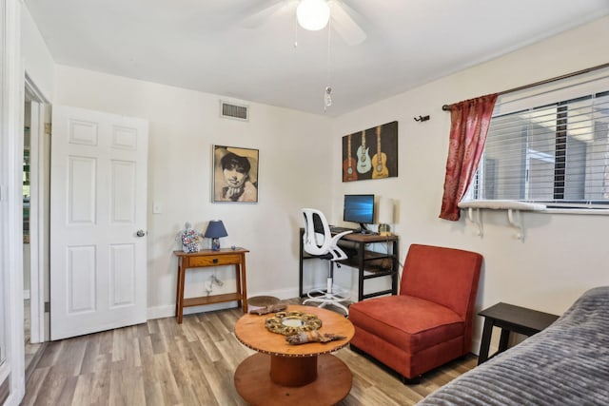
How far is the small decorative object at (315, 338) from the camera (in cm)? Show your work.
Opposite edges: (285, 339), (343, 336)
True span ≈ 32.4 cm
Span in pixels = √((343 − 285)² + (339 − 336)²) = 58 px
Focal length ≈ 300 px
Distance from the camera = focal length × true span ÷ span in pixels = 300 × 32.4 ÷ 58 = 167.6 cm
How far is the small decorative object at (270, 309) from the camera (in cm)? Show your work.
Opposite edges: (248, 312), (287, 306)
True span ≈ 27.2 cm
Span in pixels = √((287 − 248)² + (312 − 306)²) = 39 px
Distance from the camera = focal length × true span ÷ span in pixels = 300 × 27.2 ÷ 39 = 209.2 cm
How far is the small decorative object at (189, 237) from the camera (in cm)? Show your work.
Opposite edges: (189, 222), (190, 252)
True span ≈ 30.7 cm
Span in pixels = √((190 − 189)² + (252 − 222)²) = 30 px
Distance from the camera = focal length × true span ÷ span in pixels = 300 × 30.7 ÷ 30 = 307.0 cm
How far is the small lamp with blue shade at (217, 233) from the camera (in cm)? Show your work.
Opposite edges: (215, 220), (215, 250)
True span ≈ 32.4 cm
Span in pixels = 250 − 220 = 30 px
Distance from the camera = focal length × true span ÷ span in pixels = 300 × 32.4 ÷ 30 = 324.0 cm
